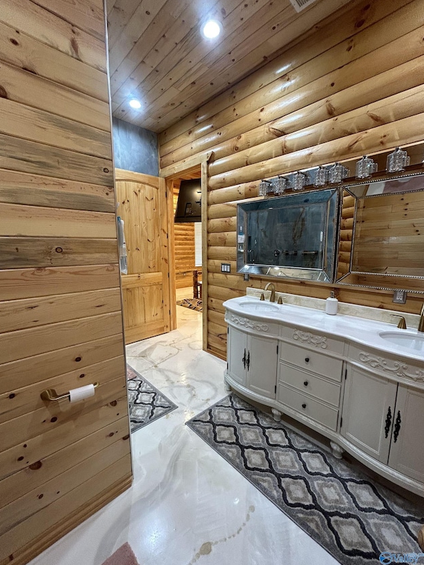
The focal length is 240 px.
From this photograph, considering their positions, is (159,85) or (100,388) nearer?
(100,388)

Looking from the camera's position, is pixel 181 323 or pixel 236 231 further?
pixel 181 323

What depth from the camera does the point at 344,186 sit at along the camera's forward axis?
1811 mm

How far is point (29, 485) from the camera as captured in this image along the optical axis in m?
1.10

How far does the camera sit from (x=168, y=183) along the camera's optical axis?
365cm

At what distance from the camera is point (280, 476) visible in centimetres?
154

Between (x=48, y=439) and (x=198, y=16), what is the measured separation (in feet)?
9.29

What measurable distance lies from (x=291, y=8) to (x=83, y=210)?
6.69 feet

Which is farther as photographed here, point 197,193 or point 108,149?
point 197,193

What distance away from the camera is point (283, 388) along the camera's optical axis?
75.1 inches

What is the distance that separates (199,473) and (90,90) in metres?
2.26

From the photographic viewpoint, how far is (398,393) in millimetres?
1328

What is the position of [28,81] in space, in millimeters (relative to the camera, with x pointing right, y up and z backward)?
(-733, 805, -943)

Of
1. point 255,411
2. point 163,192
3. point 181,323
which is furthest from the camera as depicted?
point 181,323

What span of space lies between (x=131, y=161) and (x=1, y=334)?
3.06m

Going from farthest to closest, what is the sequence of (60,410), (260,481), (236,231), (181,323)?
(181,323)
(236,231)
(260,481)
(60,410)

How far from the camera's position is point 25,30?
917 mm

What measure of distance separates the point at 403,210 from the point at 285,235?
2.93 feet

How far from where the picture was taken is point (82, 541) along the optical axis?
47.8 inches

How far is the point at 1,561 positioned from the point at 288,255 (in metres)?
2.56

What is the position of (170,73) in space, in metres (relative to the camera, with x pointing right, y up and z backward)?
(-0.40, 2.03, -2.29)

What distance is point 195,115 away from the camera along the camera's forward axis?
116 inches

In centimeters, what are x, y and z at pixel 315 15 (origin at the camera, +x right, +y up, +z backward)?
(75, 194, -171)
